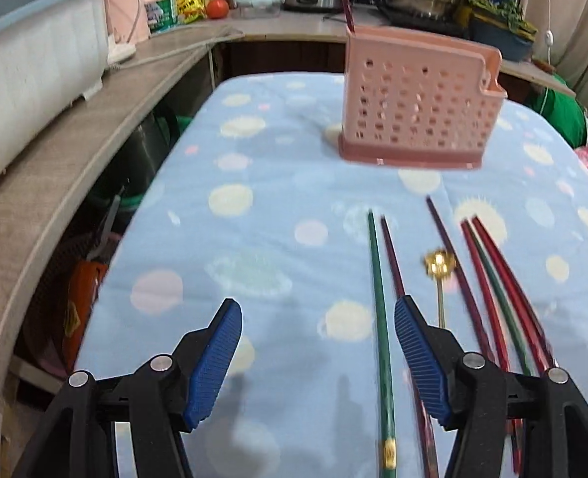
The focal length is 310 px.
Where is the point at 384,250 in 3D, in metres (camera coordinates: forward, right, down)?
(0.256, 0.078, 0.011)

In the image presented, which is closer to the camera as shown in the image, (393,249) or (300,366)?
(300,366)

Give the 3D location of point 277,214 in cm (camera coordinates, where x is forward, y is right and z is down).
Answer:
(28.6, -1.5, -2.3)

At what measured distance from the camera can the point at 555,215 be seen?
0.271m

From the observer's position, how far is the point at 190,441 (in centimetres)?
16.2

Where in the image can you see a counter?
(296, 28)

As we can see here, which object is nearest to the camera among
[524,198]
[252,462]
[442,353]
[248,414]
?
[442,353]

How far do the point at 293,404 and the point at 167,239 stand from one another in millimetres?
180

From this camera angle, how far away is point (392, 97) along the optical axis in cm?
26.9

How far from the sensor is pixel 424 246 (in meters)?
0.256

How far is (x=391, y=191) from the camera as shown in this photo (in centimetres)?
30.3

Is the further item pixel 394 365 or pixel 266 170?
pixel 266 170

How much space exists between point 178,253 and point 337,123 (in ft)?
0.884

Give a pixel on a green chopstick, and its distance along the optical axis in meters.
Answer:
(380, 336), 0.207 meters

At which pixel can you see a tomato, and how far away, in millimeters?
[217, 8], 736 millimeters

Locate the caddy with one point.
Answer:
(418, 112)

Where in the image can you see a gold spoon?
(440,276)

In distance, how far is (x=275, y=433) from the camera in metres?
0.167

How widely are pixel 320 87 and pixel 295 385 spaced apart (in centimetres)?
45.6

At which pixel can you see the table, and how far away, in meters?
(266, 246), 0.262 meters

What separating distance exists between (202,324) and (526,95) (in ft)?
3.685

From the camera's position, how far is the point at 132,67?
0.420m

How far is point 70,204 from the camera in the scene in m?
0.217
